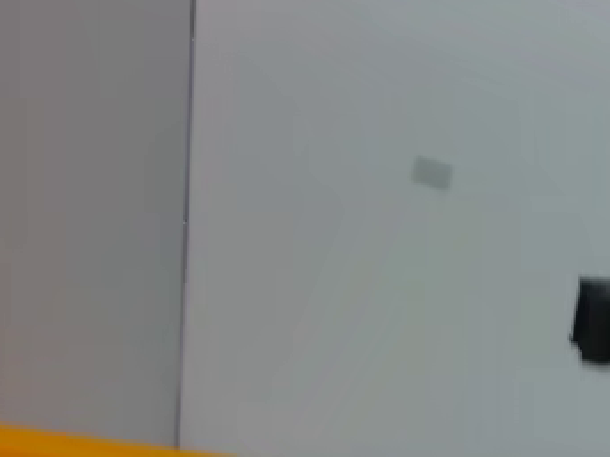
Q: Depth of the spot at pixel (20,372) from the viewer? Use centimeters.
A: 68.8
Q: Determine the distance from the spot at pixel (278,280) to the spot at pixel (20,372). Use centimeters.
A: 24.5
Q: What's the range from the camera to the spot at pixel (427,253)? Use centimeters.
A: 83.5
